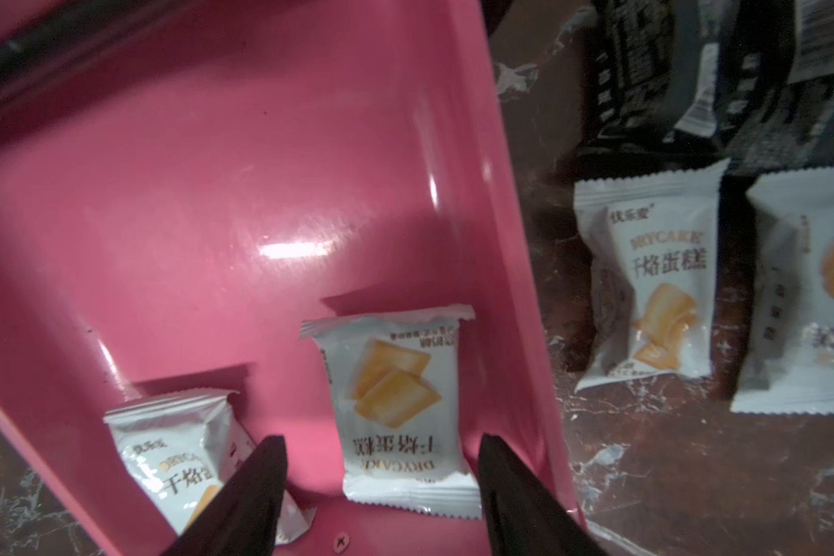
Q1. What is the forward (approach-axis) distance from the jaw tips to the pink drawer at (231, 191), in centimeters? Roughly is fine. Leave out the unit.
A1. 4

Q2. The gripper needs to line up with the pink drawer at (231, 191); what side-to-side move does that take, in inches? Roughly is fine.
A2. 2 to the left

